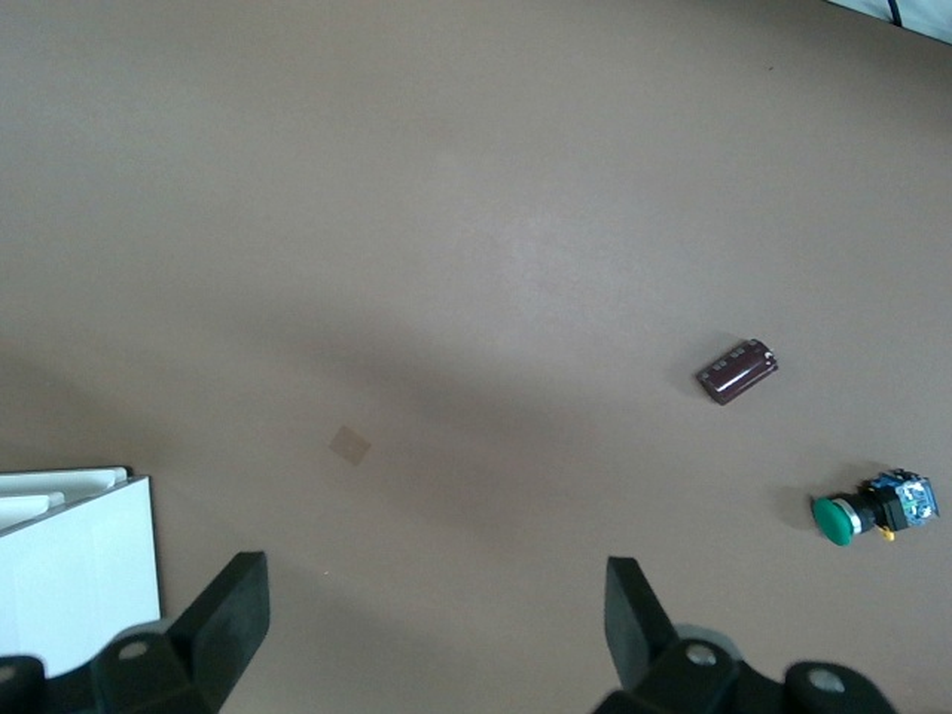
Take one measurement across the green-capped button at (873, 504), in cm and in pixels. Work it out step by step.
True size ≈ 3.6 cm
Opposite edges: (867, 484), (881, 530)
Size in the image = √((881 − 867)² + (530 − 484)²) = 48 px
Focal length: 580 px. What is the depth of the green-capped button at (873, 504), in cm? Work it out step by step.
Depth = focal length × true size / size in the image = 580 × 3.6 / 48 = 43.5 cm
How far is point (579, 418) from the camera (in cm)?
47.2
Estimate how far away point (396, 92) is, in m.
0.459
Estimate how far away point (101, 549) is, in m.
0.437
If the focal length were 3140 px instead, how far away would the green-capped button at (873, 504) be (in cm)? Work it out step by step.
Depth = focal length × true size / size in the image = 3140 × 3.6 / 48 = 235.5 cm
